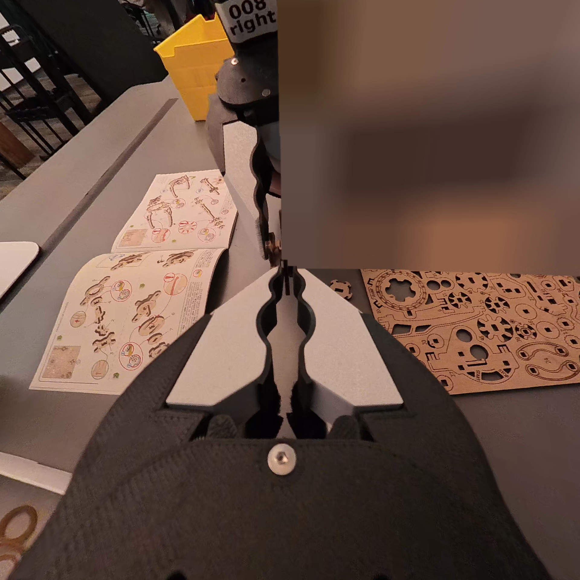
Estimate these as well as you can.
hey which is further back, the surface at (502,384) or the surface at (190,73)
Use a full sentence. Comparing the surface at (190,73) and the surface at (502,384), the more distant object is the surface at (190,73).
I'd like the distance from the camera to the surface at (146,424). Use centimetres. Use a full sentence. The surface at (146,424) appears at a camera distance of 6.0 cm.
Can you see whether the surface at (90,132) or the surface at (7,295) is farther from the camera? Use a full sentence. Of the surface at (90,132) and the surface at (7,295), the camera is farther from the surface at (90,132).
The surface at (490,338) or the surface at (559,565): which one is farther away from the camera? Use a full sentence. Between the surface at (490,338) and the surface at (559,565), the one lying at greater depth is the surface at (490,338).
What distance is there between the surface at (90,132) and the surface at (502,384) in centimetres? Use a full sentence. The real-world distance between the surface at (90,132) and the surface at (502,384) is approximately 73.5 cm.
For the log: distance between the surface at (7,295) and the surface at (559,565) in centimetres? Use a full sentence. The segment joining the surface at (7,295) and the surface at (559,565) has a length of 48.0 cm.
